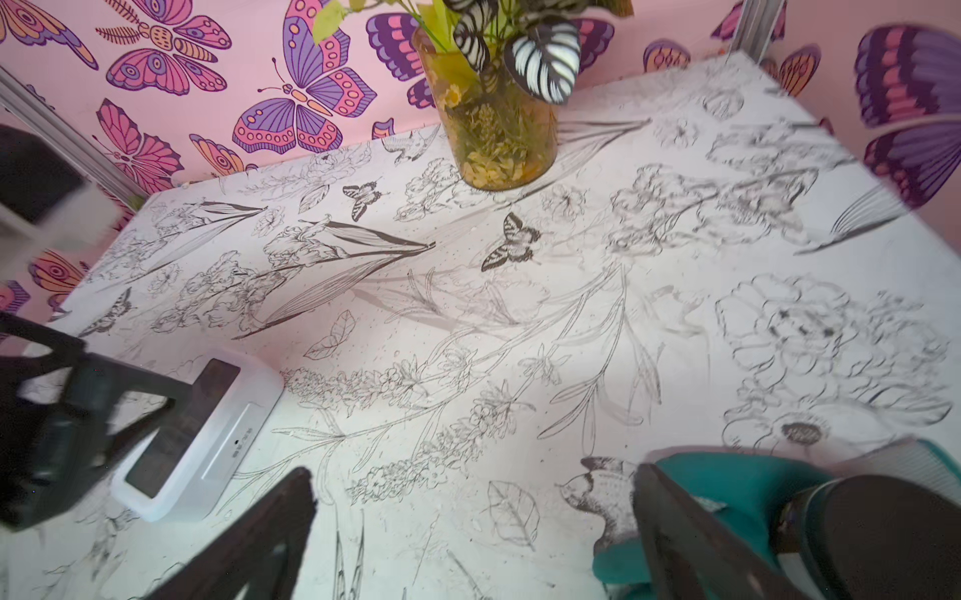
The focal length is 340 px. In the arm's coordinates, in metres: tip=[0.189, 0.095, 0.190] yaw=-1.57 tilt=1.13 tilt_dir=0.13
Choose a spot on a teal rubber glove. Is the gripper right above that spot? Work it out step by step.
Teal rubber glove: pixel (728, 484)
Spot straight below the gripper: (543, 537)
Error right in the image ≈ 0.122 m
Error up in the image ≈ 0.024 m
Image right, in the arm's axes = (cos(yaw), sin(yaw)) = (cos(-1.57), sin(-1.57)) = (0.001, -1.000)
Image up, in the arm's axes = (-sin(yaw), cos(yaw)) = (1.000, 0.001)
Move = error right · image right + error up · image up = 0.122 · (0.001, -1.000) + 0.024 · (1.000, 0.001) = (0.024, -0.122) m
Target = tip + move = (0.189, 0.095) + (0.024, -0.122) = (0.213, -0.027) m
Length of the move = √(0.024² + (-0.122)²) = 0.124 m
Lined up (within 0.02 m)? 0.124 ≥ 0.02, so no
